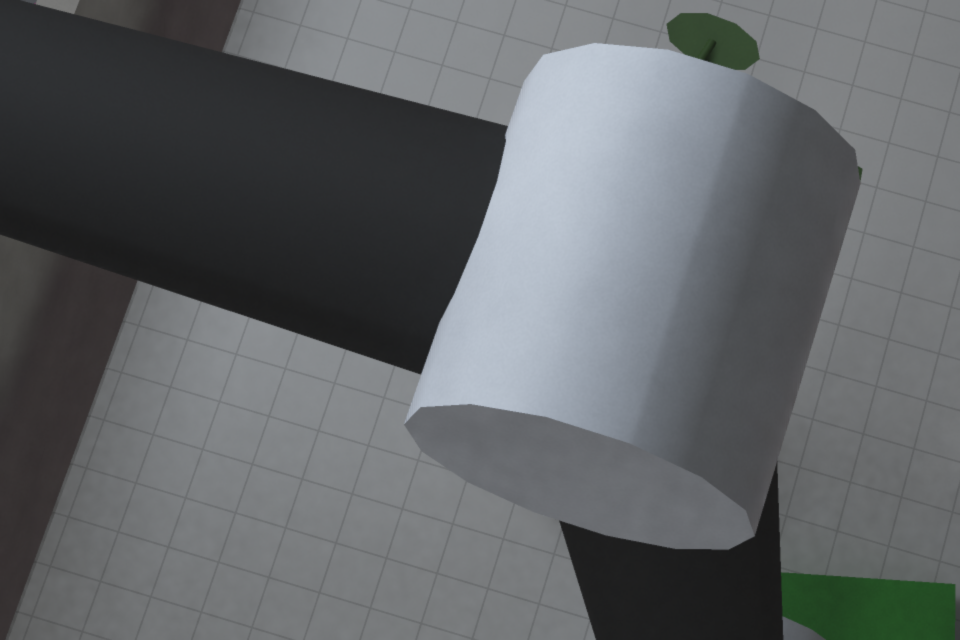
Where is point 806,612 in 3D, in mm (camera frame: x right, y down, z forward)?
(163, 146, 1308)

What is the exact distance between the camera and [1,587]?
1477mm

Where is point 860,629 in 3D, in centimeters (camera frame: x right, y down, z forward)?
(19.0, 15.5, 130.6)

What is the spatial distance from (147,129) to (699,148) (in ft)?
0.570

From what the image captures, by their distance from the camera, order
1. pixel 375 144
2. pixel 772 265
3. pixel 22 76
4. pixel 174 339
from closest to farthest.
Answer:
1. pixel 772 265
2. pixel 375 144
3. pixel 22 76
4. pixel 174 339

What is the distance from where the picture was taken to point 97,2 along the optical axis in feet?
4.347

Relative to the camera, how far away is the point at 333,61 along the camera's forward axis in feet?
4.687

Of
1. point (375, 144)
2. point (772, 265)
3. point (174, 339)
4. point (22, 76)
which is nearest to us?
point (772, 265)

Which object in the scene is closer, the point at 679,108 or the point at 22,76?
the point at 679,108

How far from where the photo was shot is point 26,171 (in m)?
0.763

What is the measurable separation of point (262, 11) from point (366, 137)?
2.462ft

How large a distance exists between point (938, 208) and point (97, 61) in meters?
0.734

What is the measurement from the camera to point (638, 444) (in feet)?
2.045

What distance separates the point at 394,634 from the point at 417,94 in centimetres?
29.8

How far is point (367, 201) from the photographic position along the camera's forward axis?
690 millimetres

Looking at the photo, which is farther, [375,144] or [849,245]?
[849,245]

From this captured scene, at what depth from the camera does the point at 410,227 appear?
2.235 ft

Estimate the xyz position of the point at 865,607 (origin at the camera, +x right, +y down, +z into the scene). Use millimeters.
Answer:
(193, 144, 1309)

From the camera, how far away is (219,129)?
2.379ft

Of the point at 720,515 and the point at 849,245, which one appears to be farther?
the point at 849,245

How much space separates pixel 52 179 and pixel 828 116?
73.6cm

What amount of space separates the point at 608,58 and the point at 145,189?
14.9 centimetres

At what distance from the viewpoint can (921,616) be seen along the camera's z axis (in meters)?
1.308
